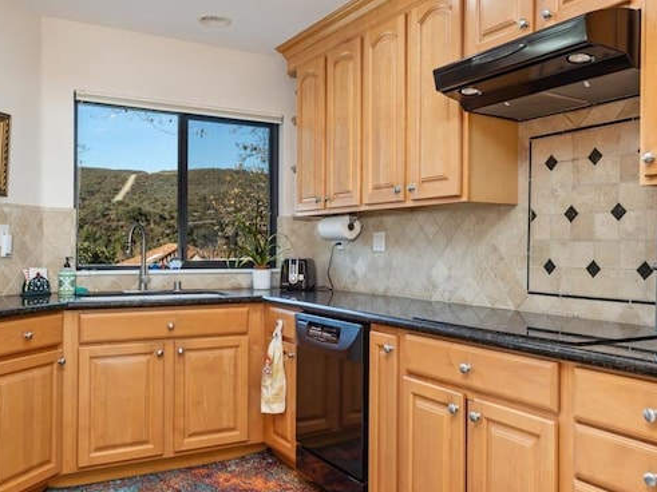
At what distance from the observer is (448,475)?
1.97 m

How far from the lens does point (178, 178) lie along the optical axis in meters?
3.80

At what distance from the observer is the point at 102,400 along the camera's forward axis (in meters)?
2.89

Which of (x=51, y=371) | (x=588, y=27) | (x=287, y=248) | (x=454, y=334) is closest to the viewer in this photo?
(x=588, y=27)

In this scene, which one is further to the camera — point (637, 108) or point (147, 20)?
point (147, 20)

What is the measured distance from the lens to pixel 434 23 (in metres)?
2.51

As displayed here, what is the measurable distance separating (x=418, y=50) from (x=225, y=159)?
1.75 m

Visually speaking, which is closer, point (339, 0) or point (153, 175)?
point (339, 0)

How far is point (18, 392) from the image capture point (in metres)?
2.57

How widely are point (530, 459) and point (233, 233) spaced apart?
2.68 metres

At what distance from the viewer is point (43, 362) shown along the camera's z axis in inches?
107

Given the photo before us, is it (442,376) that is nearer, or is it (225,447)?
(442,376)

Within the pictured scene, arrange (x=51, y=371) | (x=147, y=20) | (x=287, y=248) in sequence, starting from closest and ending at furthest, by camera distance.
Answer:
(x=51, y=371) < (x=147, y=20) < (x=287, y=248)

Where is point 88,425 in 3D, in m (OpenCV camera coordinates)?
(-1.17, 0.88, 2.86)

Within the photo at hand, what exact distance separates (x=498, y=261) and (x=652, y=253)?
69 cm

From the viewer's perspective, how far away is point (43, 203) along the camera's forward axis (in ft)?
10.9

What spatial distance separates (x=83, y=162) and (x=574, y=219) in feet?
9.19

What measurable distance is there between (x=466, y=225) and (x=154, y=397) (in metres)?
1.79

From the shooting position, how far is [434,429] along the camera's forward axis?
2.03 meters

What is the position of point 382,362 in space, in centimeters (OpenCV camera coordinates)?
(21, 46, 228)

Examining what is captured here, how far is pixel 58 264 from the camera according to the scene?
3.37m

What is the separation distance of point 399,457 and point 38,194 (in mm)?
2453

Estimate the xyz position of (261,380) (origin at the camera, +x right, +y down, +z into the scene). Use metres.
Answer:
(-0.36, 0.73, 3.16)
